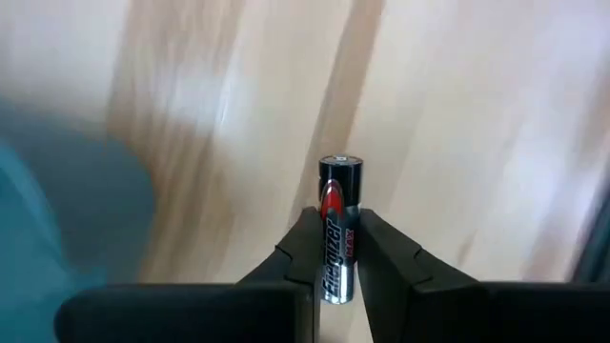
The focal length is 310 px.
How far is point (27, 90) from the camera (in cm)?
13.8
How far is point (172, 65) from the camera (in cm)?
14.1
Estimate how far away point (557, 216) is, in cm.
16.2
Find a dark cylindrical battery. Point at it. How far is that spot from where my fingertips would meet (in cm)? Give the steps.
Where the fingertips would meet: at (336, 228), depth ≈ 11.0 cm
Dark cylindrical battery: at (339, 166), depth ≈ 9.0 cm
Forward = object depth - fingertip depth = 9.0 - 11.0 = -2.0 cm
Right of the fingertips ≈ -0.1 cm
Down from the fingertips ≈ -2.2 cm
Distance = sqrt(forward^2 + right^2 + down^2) = sqrt((-2.0)^2 + (-0.1)^2 + (-2.2)^2) = 3.0 cm
